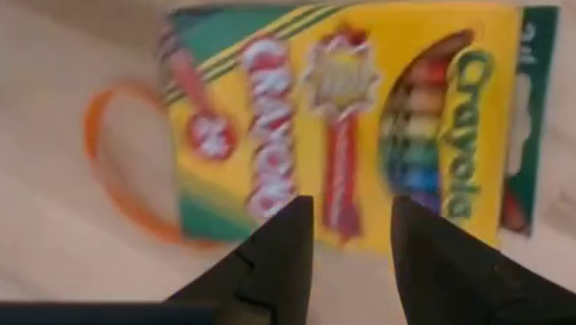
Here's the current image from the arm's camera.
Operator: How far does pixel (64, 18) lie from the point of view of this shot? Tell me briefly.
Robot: Along the camera's viewing axis, pixel (64, 18) is 0.161 m out.
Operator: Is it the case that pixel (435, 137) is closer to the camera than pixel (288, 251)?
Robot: no
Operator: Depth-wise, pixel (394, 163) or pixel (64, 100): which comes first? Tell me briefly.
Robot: In the comparison between pixel (394, 163) and pixel (64, 100), the closer to the camera is pixel (394, 163).
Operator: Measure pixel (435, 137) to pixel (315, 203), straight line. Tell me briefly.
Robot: A straight line from pixel (435, 137) to pixel (315, 203) would be 0.041 m long.
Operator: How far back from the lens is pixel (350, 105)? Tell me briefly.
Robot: Along the camera's viewing axis, pixel (350, 105) is 0.123 m out.
